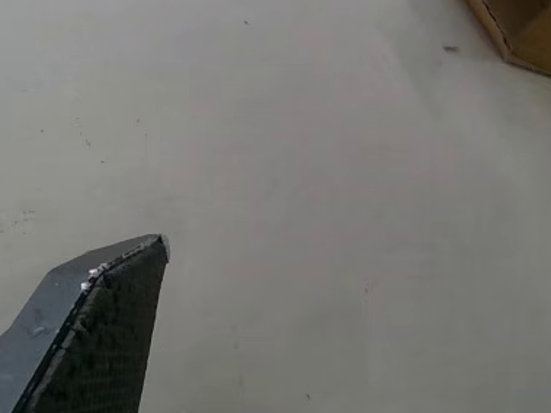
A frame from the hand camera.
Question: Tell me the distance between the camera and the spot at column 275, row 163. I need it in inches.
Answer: Around 5.9 in.

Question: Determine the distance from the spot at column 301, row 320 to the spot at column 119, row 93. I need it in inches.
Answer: The distance is about 2.8 in.

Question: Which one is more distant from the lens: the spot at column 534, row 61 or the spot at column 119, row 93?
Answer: That's the spot at column 534, row 61.

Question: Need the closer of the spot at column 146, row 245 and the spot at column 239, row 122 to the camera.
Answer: Closer: the spot at column 146, row 245

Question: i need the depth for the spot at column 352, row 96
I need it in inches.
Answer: The spot at column 352, row 96 sits about 6.6 in away.

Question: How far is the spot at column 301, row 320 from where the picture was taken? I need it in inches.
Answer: About 5.4 in.

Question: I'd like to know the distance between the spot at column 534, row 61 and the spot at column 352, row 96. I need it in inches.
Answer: Roughly 3.1 in.

